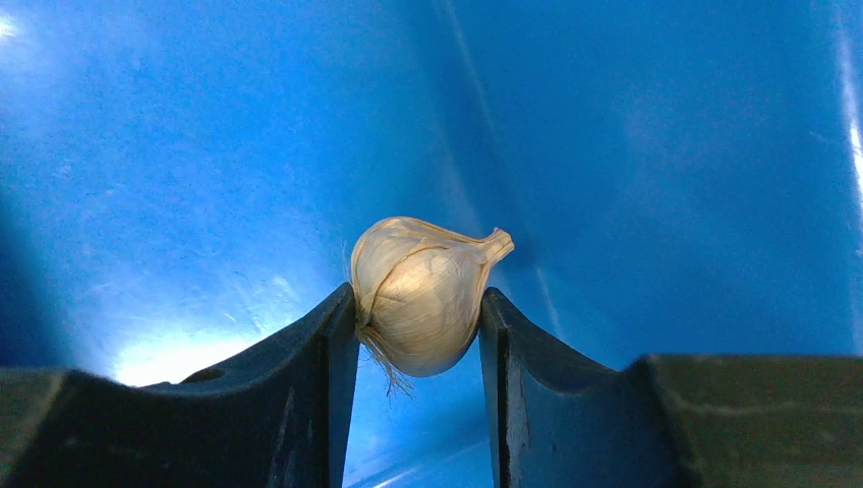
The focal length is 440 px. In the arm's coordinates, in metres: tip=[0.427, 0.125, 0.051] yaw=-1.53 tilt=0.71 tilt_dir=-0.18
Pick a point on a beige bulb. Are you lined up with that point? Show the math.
Beige bulb: pixel (420, 266)
Going straight down, the gripper lands at: (422, 297)
Error right in the picture ~ -0.002 m
Error up in the picture ~ 0.014 m
Picture right, in the arm's axes = (cos(yaw), sin(yaw)) = (cos(-1.53), sin(-1.53)) = (0.041, -0.999)
Picture up, in the arm's axes = (-sin(yaw), cos(yaw)) = (0.999, 0.041)
Move = error right * picture right + error up * picture up = -0.002 * (0.041, -0.999) + 0.014 * (0.999, 0.041) = (0.014, 0.003) m
Target = tip + move = (0.427, 0.125) + (0.014, 0.003) = (0.441, 0.128) m
Distance to move = sqrt(0.014**2 + 0.003**2) = 0.014 m
Lined up (within 0.02 m)? 0.014 < 0.02, so yes
